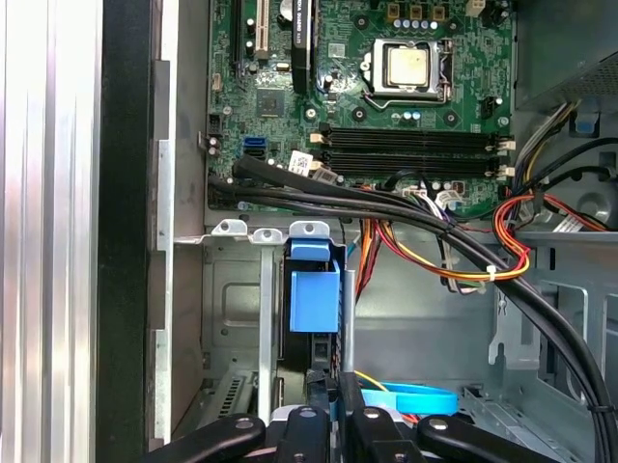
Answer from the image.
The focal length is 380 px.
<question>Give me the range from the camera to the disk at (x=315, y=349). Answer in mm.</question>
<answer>169 mm or so.</answer>
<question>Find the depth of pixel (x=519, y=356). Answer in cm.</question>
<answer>Roughly 26.8 cm from the viewpoint.</answer>
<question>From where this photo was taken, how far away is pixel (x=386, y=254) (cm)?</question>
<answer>32.4 cm from the camera.</answer>
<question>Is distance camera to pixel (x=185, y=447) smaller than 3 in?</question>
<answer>no</answer>
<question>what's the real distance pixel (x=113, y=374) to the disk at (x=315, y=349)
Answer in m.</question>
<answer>That's roughly 0.081 m.</answer>
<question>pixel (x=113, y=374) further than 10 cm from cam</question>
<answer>yes</answer>
